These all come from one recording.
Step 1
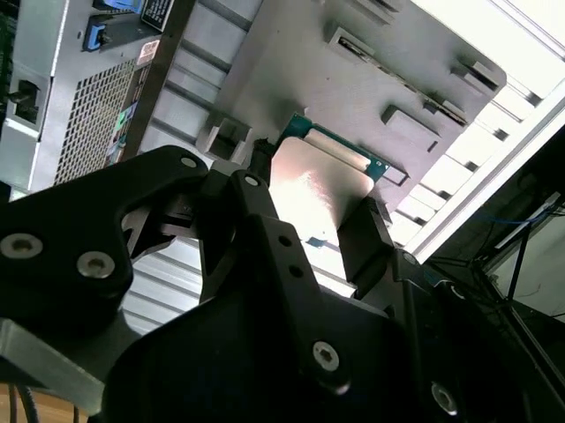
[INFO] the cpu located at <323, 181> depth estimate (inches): 5.7
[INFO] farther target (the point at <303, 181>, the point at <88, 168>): point at <88, 168>
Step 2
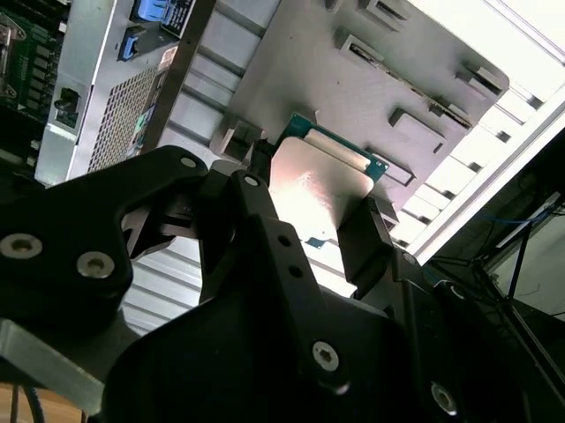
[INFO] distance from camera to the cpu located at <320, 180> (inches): 5.7
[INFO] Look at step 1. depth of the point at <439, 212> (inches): 15.3
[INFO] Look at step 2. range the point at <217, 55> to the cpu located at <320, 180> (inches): 8.9
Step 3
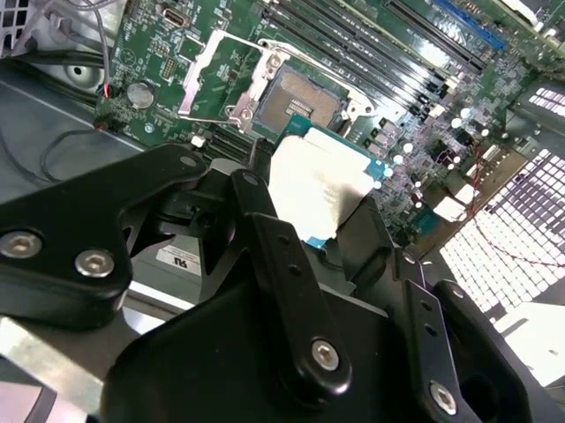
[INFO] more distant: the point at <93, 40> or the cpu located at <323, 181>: point at <93, 40>
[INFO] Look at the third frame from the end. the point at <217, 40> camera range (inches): 11.8
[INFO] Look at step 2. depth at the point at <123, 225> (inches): 3.2
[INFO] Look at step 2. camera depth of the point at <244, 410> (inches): 2.2
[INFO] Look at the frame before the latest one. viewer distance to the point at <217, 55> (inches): 12.5
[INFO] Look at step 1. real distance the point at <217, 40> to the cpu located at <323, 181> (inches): 8.5
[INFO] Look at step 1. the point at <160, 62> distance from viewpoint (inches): 11.5
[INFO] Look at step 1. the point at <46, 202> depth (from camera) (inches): 2.8
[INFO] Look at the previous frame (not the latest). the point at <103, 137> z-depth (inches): 8.7
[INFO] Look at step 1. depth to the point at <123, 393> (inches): 2.0
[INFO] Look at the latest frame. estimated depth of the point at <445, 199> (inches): 11.3
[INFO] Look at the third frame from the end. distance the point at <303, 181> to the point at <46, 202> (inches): 3.7
